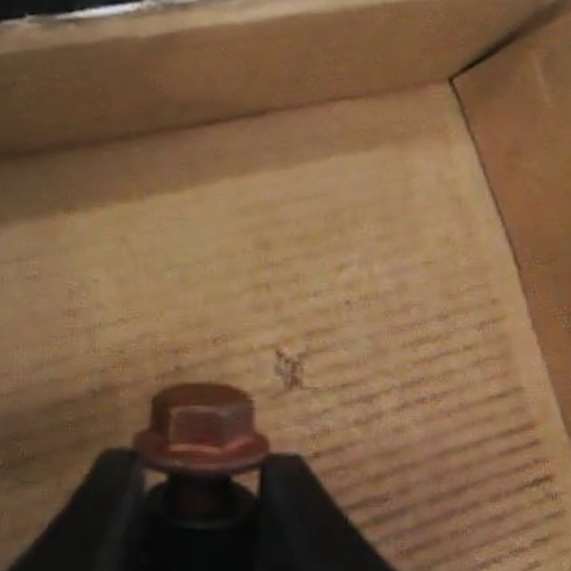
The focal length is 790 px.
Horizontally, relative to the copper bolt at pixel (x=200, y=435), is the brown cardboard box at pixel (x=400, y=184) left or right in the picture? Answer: right
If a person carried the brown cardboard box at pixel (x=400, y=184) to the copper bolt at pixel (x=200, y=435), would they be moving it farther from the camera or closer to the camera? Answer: closer
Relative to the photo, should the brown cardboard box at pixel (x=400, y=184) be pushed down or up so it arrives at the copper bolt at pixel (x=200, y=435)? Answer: down
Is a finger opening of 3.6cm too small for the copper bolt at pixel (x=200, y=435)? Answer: no
